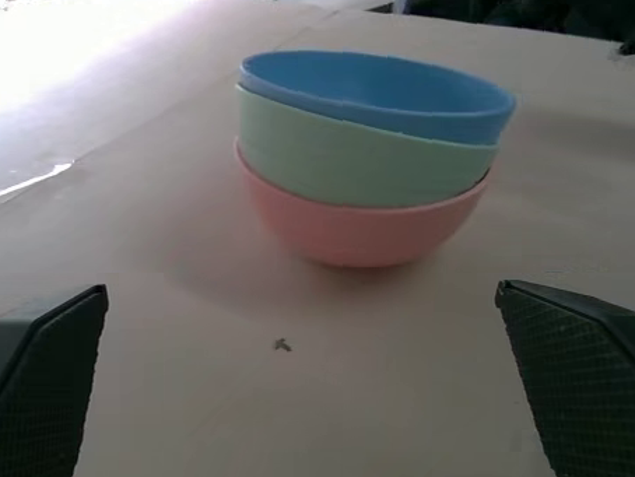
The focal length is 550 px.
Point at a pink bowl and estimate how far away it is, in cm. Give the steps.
Pixel: (354, 224)
Endpoints: (250, 199), (458, 229)
Apparent span = sqrt((458 - 250)^2 + (229 - 199)^2) = 210 px
True span: about 10.0 cm
Depth = focal length * true span / apparent span = 550 * 10.0 / 210 = 26.2 cm
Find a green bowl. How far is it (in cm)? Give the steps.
Pixel: (357, 161)
Endpoints: (241, 136), (470, 188)
Apparent span = sqrt((470 - 241)^2 + (188 - 136)^2) = 235 px
True span: about 10.6 cm
Depth = focal length * true span / apparent span = 550 * 10.6 / 235 = 24.8 cm
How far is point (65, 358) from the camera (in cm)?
8.1
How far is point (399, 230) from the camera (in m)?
0.24
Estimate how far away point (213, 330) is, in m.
0.25
